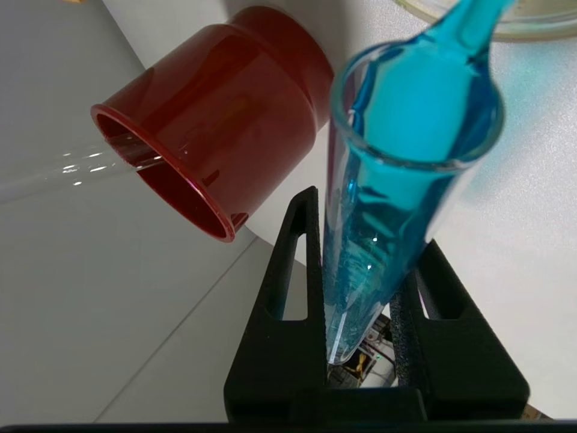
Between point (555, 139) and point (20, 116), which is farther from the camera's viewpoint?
point (20, 116)

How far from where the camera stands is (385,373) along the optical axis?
2.71 meters

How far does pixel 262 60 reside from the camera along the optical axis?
0.548ft

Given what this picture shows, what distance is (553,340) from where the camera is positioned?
0.23 meters

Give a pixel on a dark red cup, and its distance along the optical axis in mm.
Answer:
[226, 120], 158 mm

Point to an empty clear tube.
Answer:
(27,181)

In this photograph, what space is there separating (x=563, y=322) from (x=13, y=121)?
0.40m

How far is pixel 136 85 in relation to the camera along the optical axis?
162 mm

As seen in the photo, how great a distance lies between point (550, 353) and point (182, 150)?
267 mm

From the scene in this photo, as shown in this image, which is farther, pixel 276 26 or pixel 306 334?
pixel 276 26

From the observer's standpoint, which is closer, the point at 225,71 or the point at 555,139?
the point at 555,139

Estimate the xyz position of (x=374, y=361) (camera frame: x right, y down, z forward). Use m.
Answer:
(0.628, 1.043, 2.759)

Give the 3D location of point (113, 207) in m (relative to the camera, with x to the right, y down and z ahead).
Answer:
(-0.172, -0.009, 0.397)

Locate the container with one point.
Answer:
(538, 23)

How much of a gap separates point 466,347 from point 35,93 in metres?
0.34

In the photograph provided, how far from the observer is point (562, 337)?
0.734 ft

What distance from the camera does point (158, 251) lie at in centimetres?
46.4

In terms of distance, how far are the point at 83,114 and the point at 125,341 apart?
0.28 metres

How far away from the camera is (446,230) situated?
0.738 feet

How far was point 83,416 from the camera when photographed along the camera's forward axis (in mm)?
486
